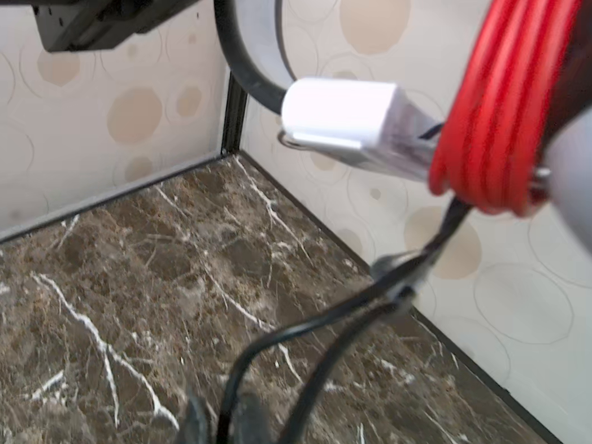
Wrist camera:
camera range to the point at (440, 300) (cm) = 62.5
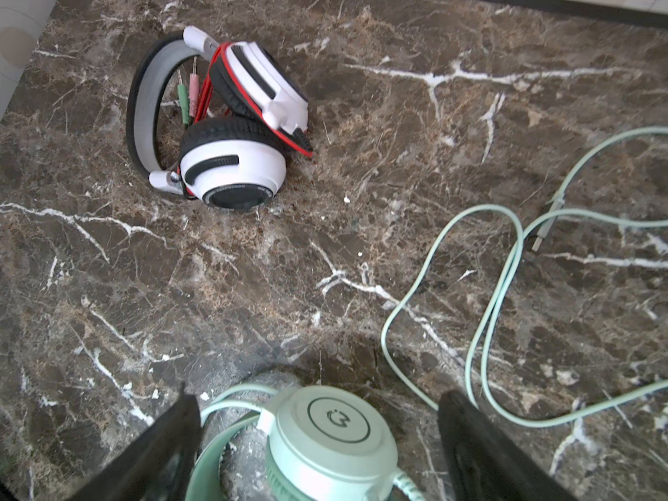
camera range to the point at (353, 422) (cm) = 22.5
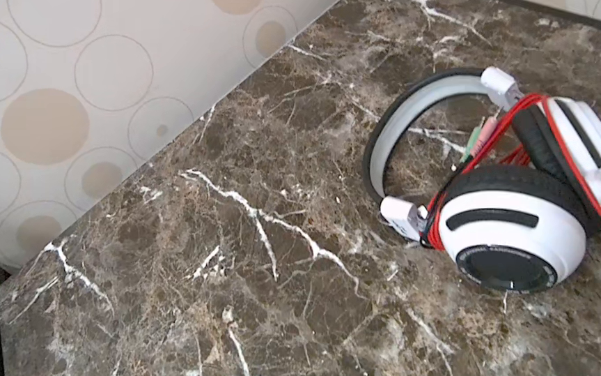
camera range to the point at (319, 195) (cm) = 50.6
